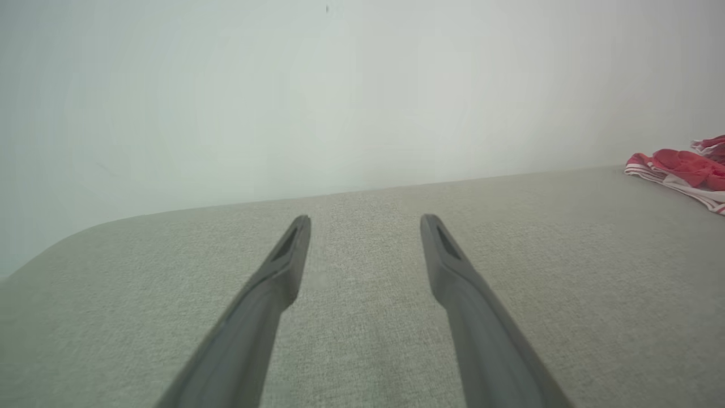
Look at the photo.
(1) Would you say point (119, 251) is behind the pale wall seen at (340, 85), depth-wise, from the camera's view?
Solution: No.
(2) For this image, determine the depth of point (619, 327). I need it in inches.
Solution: 7 inches.
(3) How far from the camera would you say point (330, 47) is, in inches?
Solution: 18 inches.
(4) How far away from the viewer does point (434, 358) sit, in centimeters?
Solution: 17 centimeters.
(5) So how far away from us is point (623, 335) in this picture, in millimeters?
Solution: 181 millimeters.
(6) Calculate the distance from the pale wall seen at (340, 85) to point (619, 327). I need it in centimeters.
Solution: 48 centimeters.
